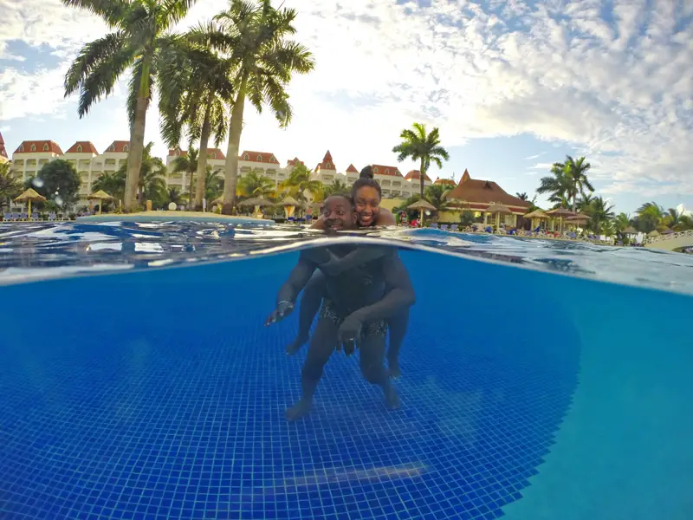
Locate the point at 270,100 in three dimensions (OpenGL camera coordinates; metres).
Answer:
(-3.65, 7.71, -19.38)

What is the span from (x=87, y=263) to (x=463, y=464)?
4.52m

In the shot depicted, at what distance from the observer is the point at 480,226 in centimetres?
3133

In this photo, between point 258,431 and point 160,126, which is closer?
point 258,431

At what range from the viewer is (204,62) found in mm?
19250

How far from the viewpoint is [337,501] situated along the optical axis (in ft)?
10.2

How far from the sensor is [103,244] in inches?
221

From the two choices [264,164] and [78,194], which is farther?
[264,164]

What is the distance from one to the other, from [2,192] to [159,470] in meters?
39.9

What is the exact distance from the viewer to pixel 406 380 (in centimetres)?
552

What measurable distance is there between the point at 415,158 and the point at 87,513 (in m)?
35.0

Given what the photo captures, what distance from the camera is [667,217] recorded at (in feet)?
177

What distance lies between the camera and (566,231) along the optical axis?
35.0 metres

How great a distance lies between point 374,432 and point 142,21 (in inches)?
771

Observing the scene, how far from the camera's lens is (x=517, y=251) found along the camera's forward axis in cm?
688

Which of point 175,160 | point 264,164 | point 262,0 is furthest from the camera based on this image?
point 264,164

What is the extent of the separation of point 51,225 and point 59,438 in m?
6.43

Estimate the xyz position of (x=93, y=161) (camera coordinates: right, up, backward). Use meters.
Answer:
(-43.70, 16.96, -69.31)

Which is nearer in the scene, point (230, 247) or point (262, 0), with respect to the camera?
point (230, 247)

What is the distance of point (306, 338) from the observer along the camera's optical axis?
4141mm

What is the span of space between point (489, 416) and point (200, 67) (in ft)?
66.1

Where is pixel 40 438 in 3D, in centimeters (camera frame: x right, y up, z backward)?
(-297, -173, -389)

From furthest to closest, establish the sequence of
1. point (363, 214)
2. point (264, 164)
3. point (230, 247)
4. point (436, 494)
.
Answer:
point (264, 164)
point (230, 247)
point (363, 214)
point (436, 494)
